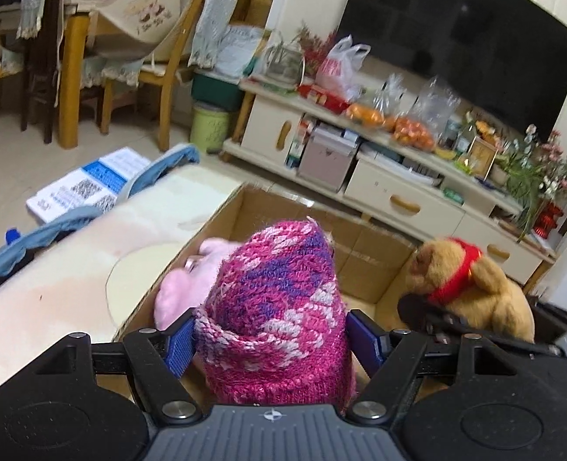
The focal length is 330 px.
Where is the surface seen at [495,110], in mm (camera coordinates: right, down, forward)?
(910, -546, 1170)

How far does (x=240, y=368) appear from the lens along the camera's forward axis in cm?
12.3

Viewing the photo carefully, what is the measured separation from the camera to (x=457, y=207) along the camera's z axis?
1177 mm

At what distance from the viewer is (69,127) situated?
144.3 cm

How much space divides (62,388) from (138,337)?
0.038 meters

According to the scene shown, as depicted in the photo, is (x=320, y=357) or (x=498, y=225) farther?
(x=498, y=225)

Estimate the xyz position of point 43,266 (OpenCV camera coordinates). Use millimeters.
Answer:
(-268, 33, 302)

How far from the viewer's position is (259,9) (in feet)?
5.129

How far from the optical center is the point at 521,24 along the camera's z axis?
0.976 metres

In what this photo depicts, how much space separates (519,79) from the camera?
1.066 metres

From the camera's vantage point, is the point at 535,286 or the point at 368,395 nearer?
the point at 368,395

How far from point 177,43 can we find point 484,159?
55.15 inches

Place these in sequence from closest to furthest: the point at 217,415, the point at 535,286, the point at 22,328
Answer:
the point at 217,415 < the point at 22,328 < the point at 535,286

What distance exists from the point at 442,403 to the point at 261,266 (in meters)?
0.085

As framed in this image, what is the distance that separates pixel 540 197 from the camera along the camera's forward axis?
3.695 ft

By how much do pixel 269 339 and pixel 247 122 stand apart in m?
1.475

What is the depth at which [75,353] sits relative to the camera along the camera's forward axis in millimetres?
81

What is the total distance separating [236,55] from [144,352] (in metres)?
1.471

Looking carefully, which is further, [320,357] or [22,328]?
[22,328]

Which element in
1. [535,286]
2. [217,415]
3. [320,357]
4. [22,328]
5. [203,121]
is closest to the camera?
[217,415]

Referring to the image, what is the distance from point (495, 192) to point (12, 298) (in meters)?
1.462

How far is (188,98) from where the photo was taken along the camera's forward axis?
1.581 m

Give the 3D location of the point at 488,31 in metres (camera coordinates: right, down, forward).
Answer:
(0.887, -0.908, 1.076)
